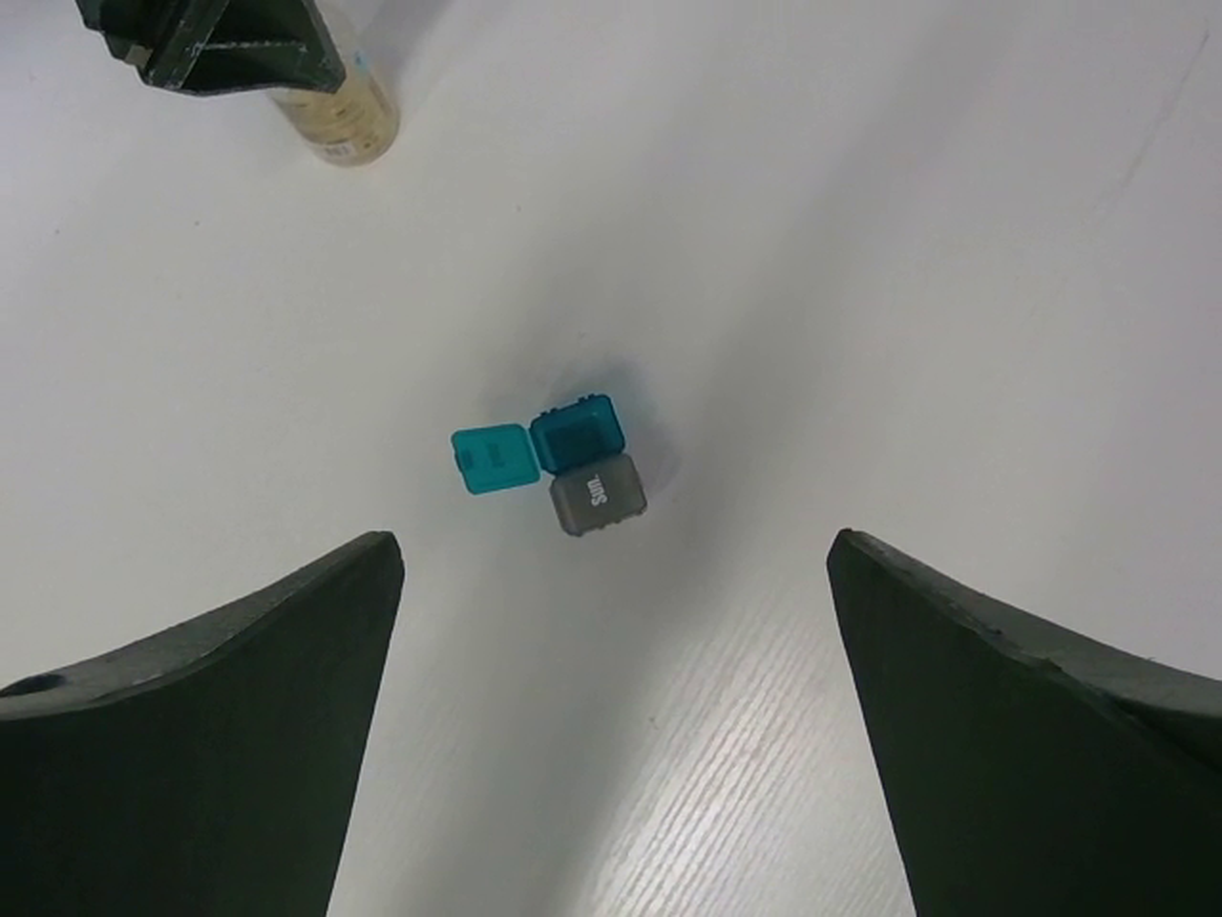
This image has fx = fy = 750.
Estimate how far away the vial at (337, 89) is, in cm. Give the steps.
Physical size ~ 4.9 cm
Edges: (290, 125), (369, 65)
Size in the image = sqrt((369 - 290)**2 + (125 - 65)**2) = 99 px
Depth = focal length * physical size / size in the image = 750 * 4.9 / 99 = 37.1 cm
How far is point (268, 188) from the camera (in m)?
0.386
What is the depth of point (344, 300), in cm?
37.5
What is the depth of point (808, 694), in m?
0.336
